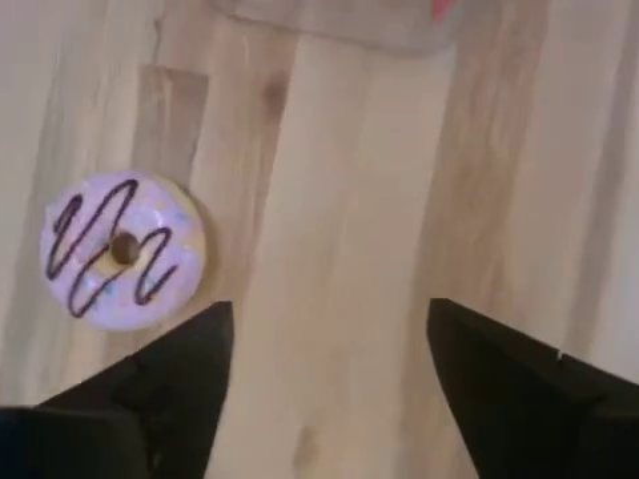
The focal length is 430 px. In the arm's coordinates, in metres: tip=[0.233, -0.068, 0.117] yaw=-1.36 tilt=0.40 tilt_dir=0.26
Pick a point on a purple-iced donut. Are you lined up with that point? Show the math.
Purple-iced donut: pixel (125, 249)
Going straight down, the gripper lands at: (321, 290)
Offset right in the image ≈ -0.101 m
Offset up in the image ≈ 0.024 m
Image right, in the arm's axes = (cos(yaw), sin(yaw)) = (cos(-1.36), sin(-1.36)) = (0.209, -0.978)
Image up, in the arm's axes = (-sin(yaw), cos(yaw)) = (0.978, 0.209)
Move = offset right × image right + offset up × image up = -0.101 × (0.209, -0.978) + 0.024 × (0.978, 0.209) = (0.002, 0.104) m
Goal = tip + move = (0.233, -0.068) + (0.002, 0.104) = (0.235, 0.036) m
Length of the move = √(0.002² + 0.104²) = 0.104 m
Lined up (within 0.02 m)? 0.104 ≥ 0.02, so no
